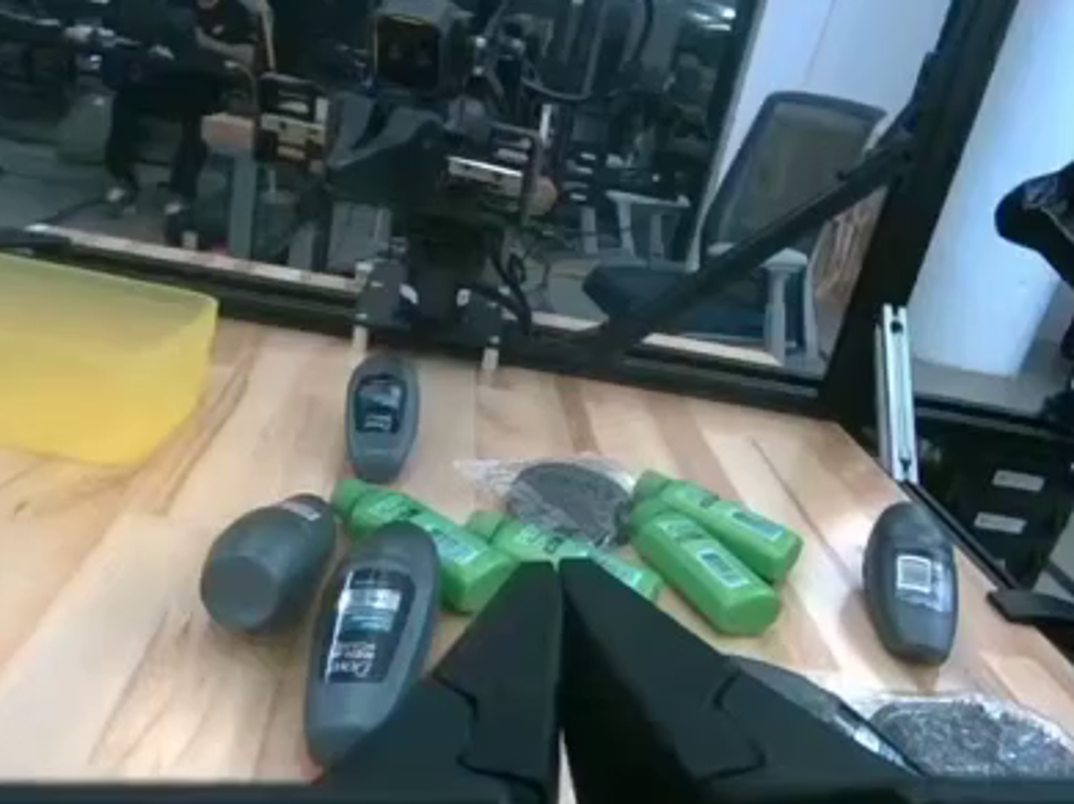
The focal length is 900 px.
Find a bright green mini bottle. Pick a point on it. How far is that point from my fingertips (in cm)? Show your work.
Where the fingertips would meet: pixel (564, 589), depth ≈ 11.0 cm
Bright green mini bottle: pixel (766, 546), depth ≈ 48.4 cm
Ahead = object depth - fingertip depth = 48.4 - 11.0 = 37.4 cm
Right of the fingertips ≈ 14.5 cm
Down from the fingertips ≈ 4.2 cm
Total distance = √(ahead² + right² + down²) = √(37.4² + 14.5² + 4.2²) = 40.3 cm
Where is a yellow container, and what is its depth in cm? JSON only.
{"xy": [26, 353], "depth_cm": 44.6}
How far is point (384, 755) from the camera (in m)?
0.061
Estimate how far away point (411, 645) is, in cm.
33.5
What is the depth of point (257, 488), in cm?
48.5
